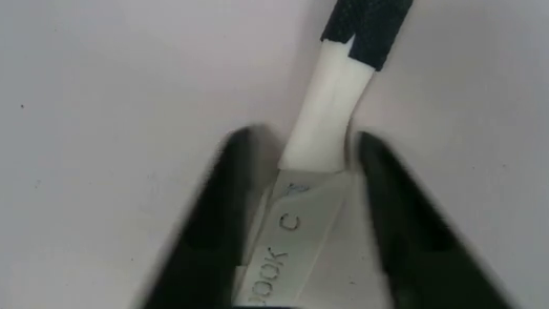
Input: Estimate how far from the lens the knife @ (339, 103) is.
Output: 12 cm
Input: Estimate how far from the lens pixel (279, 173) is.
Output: 12 cm
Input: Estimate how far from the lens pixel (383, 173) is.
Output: 10 cm
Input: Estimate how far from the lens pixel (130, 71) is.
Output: 13 cm
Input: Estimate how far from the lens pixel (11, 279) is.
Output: 15 cm
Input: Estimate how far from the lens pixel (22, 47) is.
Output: 13 cm
